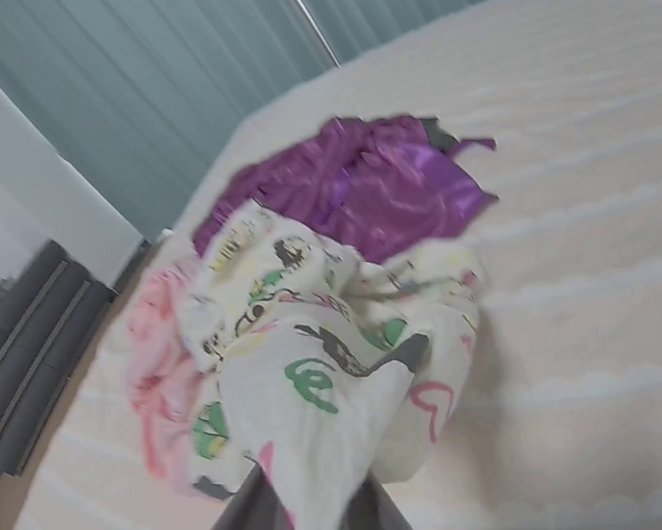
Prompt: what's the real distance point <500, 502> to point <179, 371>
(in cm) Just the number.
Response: 26.3

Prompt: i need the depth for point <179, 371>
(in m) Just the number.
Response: 0.288

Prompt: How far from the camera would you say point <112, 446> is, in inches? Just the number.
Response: 14.7

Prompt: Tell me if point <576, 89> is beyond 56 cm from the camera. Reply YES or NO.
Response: NO

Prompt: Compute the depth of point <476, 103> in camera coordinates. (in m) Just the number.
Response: 0.471

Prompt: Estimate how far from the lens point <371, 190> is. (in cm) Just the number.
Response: 35.1

